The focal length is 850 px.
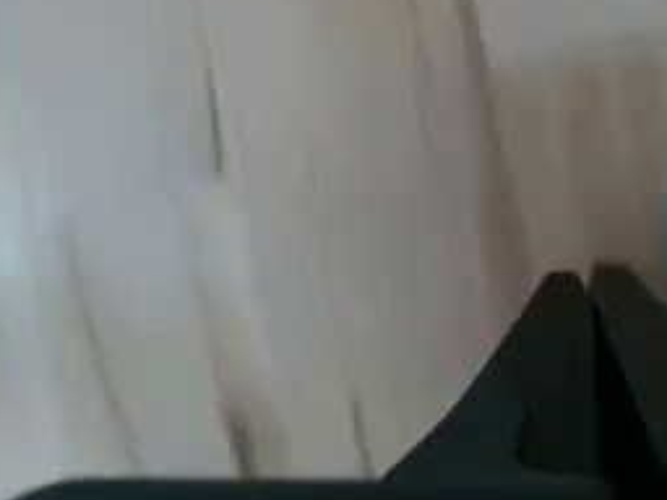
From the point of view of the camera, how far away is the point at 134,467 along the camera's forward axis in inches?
6.39

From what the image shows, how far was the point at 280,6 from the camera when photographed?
0.444ft

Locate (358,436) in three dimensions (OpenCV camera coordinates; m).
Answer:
(0.005, 0.029, 0.139)

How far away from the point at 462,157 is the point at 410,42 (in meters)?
0.019

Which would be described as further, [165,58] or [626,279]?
[165,58]

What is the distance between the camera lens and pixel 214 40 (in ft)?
0.466

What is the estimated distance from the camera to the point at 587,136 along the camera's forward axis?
0.115 meters

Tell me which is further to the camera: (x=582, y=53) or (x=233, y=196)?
(x=233, y=196)

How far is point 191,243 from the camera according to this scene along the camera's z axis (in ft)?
0.491

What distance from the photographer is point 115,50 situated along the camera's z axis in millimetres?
152

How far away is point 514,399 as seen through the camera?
7.0 centimetres

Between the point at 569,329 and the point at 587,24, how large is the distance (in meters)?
0.050

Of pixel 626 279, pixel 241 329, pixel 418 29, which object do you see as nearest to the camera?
pixel 626 279

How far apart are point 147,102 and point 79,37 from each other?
0.018 meters

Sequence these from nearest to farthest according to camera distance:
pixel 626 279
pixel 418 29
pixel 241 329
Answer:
pixel 626 279 → pixel 418 29 → pixel 241 329

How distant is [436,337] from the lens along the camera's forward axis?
13.0 centimetres

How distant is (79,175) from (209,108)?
0.099ft

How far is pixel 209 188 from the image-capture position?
0.481 ft

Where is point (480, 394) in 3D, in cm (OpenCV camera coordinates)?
(1.3, 1.2, 7.2)

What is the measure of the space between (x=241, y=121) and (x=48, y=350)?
59 mm

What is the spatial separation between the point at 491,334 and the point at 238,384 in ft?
0.151

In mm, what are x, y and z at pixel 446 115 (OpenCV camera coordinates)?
(17, -20, 124)

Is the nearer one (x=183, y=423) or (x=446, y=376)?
(x=446, y=376)
